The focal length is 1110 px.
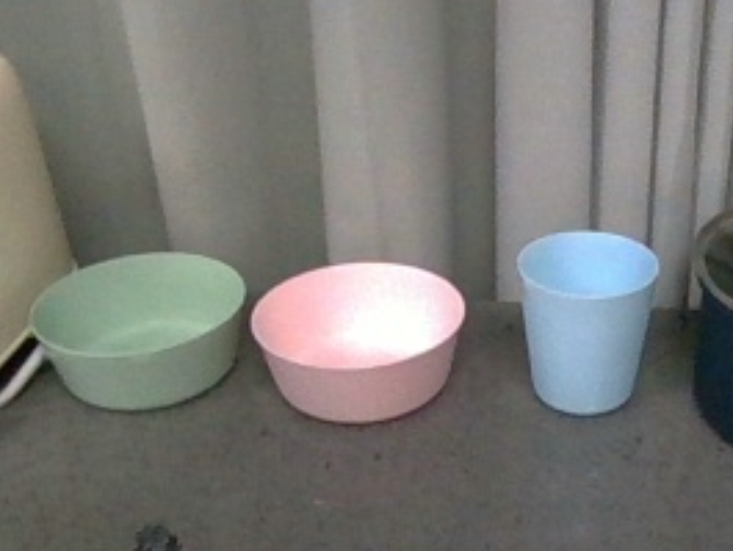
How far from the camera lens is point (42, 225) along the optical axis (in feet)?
2.275

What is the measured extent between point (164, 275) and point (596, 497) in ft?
1.022

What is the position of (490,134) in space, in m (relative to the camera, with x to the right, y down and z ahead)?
(0.079, -0.087, 0.687)

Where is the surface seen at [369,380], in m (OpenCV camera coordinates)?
(0.003, 0.055, 0.576)

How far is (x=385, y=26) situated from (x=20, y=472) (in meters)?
0.306

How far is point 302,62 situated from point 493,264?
6.96 inches

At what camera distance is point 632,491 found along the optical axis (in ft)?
1.744

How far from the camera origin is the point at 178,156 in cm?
70.3

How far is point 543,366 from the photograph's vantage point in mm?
589

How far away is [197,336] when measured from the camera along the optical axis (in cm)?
61.2

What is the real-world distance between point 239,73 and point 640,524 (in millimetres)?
366

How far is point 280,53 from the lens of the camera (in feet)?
2.250

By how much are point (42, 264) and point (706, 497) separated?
41.1 cm

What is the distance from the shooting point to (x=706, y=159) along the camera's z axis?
0.636m

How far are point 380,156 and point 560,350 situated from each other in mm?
174

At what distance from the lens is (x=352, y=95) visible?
655 mm

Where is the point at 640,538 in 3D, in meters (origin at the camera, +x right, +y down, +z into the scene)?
(0.128, 0.124, 0.500)

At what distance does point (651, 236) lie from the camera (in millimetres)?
669
